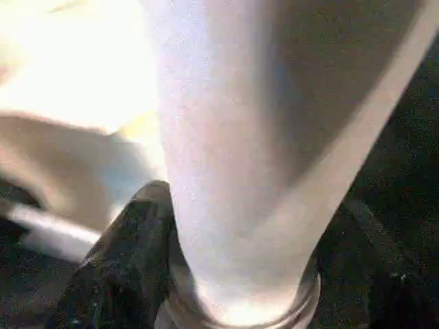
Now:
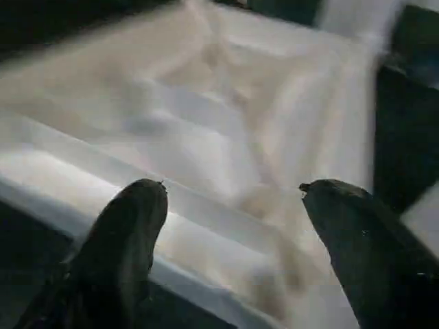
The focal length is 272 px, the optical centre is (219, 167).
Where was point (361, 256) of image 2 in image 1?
on the gripper
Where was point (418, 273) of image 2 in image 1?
on the gripper
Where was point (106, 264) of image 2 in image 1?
on the gripper
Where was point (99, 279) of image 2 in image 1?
on the gripper
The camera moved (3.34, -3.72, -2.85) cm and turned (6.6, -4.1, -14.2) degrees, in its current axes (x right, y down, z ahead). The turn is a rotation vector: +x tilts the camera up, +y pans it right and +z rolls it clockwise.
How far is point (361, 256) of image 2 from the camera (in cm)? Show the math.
Match in image 1: it moves with the camera, so can't triangulate
Depth by eye ≈ 7.3 cm
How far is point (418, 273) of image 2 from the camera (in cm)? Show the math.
Match in image 1: it moves with the camera, so can't triangulate
Depth by eye ≈ 5.7 cm
